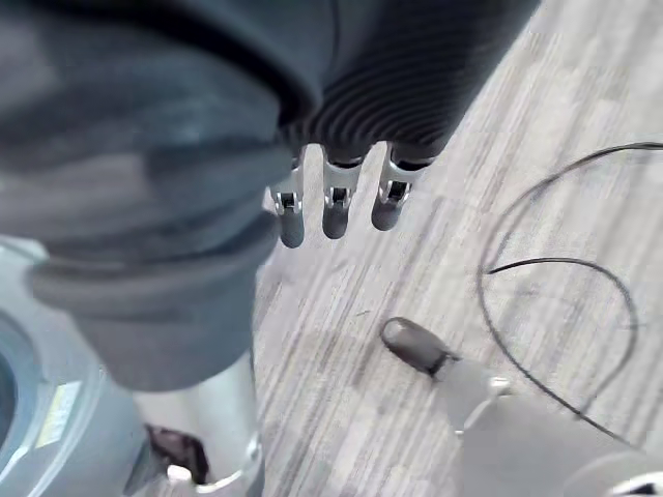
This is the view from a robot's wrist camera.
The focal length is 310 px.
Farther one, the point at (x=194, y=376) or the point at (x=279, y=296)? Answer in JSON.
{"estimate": "point at (x=279, y=296)"}
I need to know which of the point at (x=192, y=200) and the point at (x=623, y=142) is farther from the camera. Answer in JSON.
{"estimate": "point at (x=623, y=142)"}
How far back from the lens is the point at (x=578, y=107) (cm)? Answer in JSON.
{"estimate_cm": 56.0}
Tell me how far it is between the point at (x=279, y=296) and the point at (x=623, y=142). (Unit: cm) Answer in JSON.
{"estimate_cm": 68.9}
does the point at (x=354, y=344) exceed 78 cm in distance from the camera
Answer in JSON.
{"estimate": false}
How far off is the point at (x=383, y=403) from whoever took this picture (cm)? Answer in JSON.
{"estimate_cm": 58.9}
